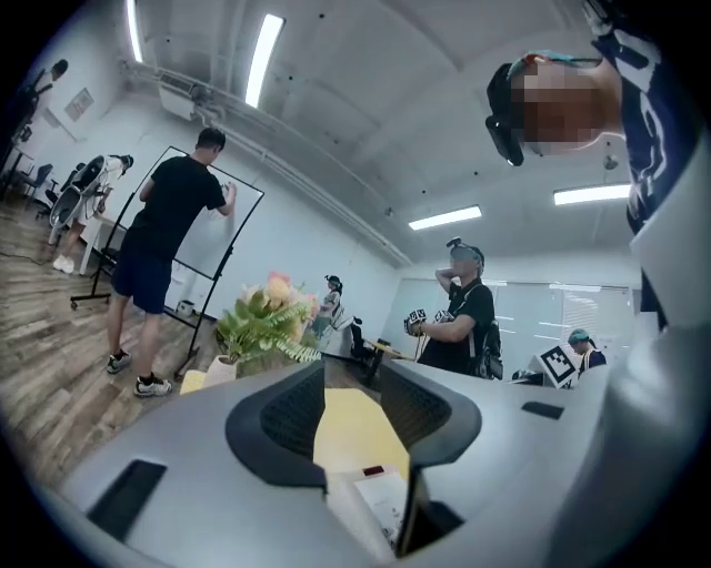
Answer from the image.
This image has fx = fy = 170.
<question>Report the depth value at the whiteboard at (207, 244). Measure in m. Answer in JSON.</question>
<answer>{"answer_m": 1.11}</answer>
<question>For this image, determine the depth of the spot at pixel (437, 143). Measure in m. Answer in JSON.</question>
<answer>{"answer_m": 2.09}</answer>
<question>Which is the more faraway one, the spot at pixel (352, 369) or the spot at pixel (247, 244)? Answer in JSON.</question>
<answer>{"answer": "spot at pixel (352, 369)"}</answer>
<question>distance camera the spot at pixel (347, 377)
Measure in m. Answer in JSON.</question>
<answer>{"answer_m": 2.73}</answer>
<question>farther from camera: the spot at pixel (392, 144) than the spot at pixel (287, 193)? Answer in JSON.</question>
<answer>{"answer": false}</answer>
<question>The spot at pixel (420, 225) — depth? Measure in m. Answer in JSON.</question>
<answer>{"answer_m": 2.80}</answer>
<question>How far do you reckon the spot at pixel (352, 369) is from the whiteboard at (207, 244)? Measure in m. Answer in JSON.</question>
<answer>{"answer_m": 3.23}</answer>
